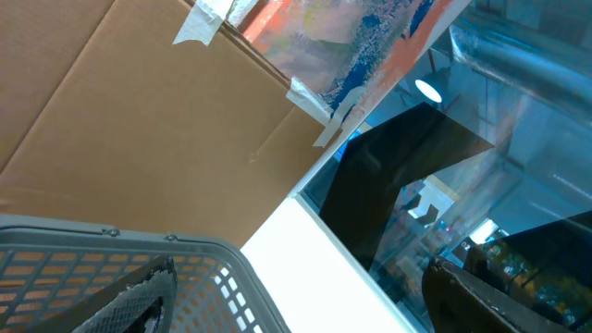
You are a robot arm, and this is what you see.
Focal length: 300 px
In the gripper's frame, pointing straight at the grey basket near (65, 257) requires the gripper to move down.
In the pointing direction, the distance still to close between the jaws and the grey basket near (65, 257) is 22.6 centimetres.
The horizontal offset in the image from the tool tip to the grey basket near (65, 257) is 30.5 centimetres to the left.
